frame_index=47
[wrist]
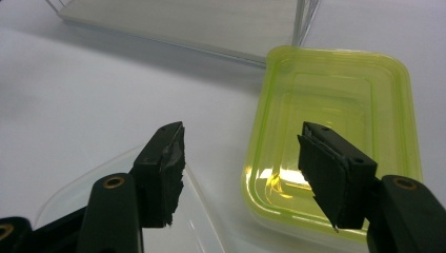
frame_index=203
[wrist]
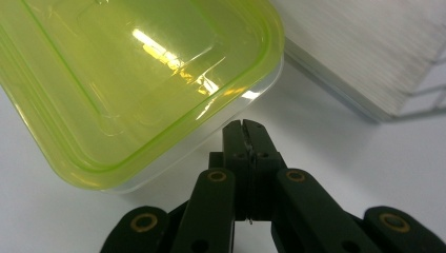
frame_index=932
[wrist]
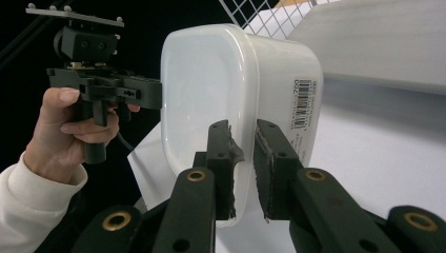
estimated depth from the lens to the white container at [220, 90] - 13.0 cm
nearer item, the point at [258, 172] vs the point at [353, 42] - the point at [258, 172]
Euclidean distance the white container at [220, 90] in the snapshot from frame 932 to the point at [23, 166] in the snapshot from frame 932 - 29.1 cm
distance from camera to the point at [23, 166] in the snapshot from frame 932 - 27.7 cm
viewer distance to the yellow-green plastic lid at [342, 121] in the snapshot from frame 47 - 22.3 cm
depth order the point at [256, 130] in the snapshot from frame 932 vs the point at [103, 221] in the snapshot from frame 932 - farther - the point at [256, 130] in the snapshot from frame 932
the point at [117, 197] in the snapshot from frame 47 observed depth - 6.1 cm
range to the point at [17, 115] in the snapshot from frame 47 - 29.8 cm
